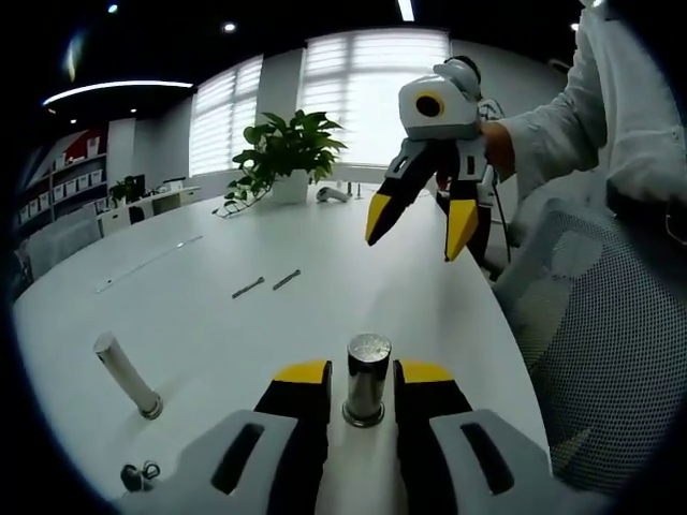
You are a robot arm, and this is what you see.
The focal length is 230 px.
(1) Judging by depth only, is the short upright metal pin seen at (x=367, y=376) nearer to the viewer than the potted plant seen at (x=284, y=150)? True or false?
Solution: True.
